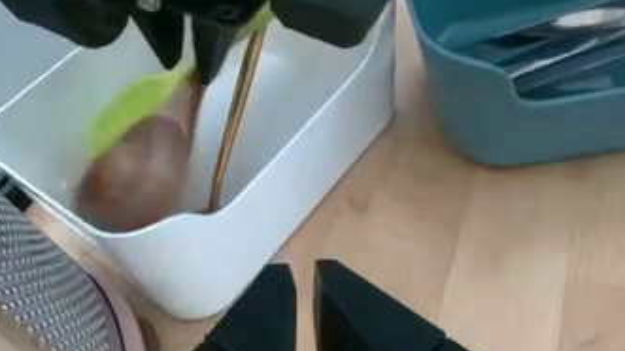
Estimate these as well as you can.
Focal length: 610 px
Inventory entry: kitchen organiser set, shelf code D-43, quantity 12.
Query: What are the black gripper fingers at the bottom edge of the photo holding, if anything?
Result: Nothing
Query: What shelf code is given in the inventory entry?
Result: The shelf code is D-43.
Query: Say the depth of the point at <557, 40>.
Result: 33.3 cm.
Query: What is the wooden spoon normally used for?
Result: Stirring food
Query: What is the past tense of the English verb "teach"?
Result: Taught
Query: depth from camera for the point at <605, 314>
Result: 25.6 cm.
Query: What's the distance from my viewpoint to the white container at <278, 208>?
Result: 28.6 cm.
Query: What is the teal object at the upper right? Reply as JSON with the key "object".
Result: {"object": "storage bin"}
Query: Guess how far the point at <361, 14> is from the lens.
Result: 19.8 cm.
